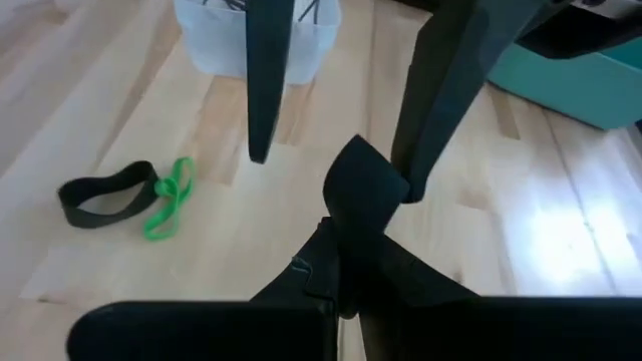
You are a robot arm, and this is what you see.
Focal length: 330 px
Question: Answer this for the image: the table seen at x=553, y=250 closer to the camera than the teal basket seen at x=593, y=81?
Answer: yes

